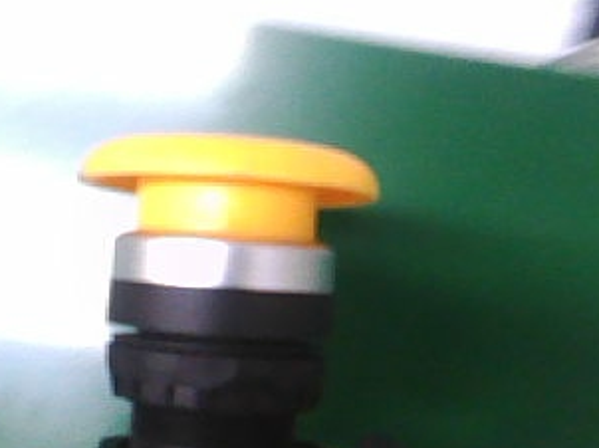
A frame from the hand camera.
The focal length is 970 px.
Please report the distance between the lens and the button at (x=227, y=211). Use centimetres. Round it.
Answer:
Approx. 11 centimetres.
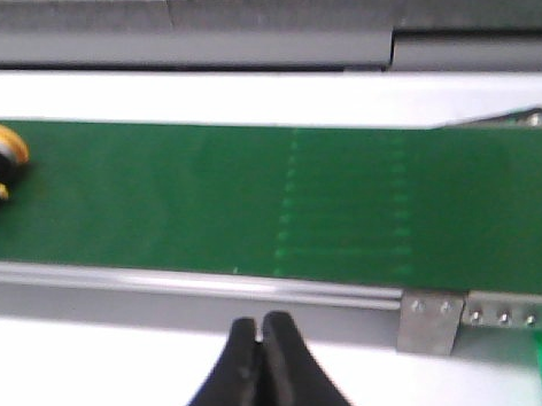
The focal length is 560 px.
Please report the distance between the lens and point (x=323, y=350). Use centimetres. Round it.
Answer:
Approx. 37 centimetres.
